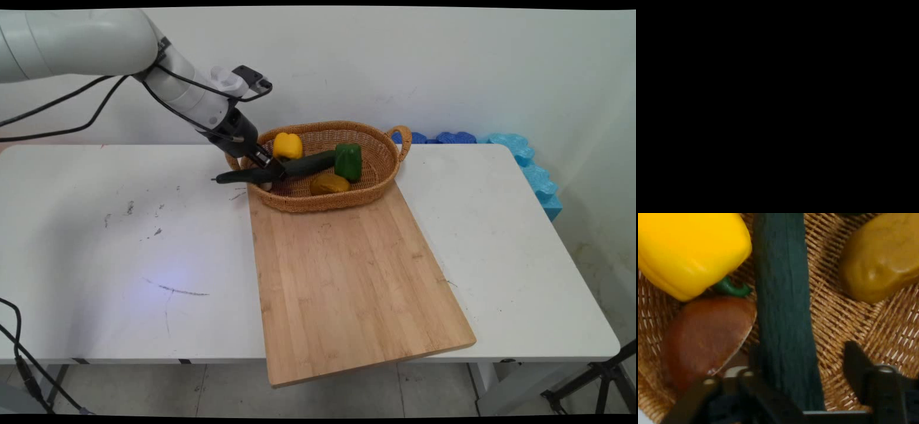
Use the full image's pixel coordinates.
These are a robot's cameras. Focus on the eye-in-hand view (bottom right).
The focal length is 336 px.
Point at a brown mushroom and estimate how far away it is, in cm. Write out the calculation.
Position in the image: (704, 343)
Opposite edges: (668, 380), (736, 297)
Span in pixels = sqrt((736 - 668)^2 + (380 - 297)^2) = 107 px
Physical span: about 7.0 cm
Depth = focal length * physical span / span in pixels = 336 * 7.0 / 107 = 22.0 cm
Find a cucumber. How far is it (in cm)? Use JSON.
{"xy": [784, 292], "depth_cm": 21.9}
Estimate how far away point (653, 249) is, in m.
0.209
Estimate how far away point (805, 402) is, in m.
0.190
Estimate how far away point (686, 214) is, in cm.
21.2
